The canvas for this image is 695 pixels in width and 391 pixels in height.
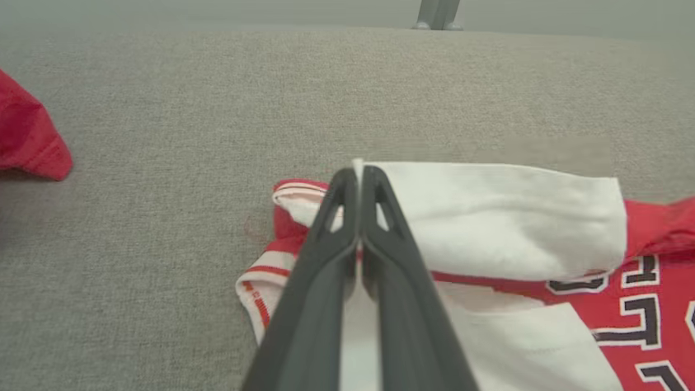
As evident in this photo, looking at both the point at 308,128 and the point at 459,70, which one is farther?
the point at 459,70

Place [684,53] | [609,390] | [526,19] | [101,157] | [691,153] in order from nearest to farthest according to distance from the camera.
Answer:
[609,390] < [101,157] < [691,153] < [684,53] < [526,19]

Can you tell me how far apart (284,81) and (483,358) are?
232 mm

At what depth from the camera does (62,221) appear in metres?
0.210

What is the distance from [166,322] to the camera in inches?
7.30

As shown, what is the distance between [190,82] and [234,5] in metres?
0.410

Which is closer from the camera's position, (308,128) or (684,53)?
(308,128)

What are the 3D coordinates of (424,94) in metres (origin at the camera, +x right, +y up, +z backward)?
(0.062, 0.081, -0.317)

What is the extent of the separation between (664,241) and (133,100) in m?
0.347

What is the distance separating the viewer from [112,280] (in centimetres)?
19.4

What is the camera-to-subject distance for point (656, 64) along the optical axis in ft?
1.369

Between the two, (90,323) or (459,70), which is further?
(459,70)

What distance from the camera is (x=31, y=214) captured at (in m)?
0.211

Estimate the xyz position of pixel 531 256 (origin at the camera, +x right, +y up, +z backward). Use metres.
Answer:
(0.081, -0.027, -0.180)

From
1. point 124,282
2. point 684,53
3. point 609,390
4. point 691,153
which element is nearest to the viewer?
point 609,390

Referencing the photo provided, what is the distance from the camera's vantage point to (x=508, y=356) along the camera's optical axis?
0.185m

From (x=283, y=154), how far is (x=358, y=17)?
0.518 m

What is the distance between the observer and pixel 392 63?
0.349 meters

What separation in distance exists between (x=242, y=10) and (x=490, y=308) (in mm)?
622

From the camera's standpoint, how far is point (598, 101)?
0.339 meters

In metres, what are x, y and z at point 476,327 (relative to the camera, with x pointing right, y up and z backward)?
(0.059, -0.060, -0.190)

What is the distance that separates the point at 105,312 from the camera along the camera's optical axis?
0.607 ft

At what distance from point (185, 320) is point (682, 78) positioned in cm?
50.3
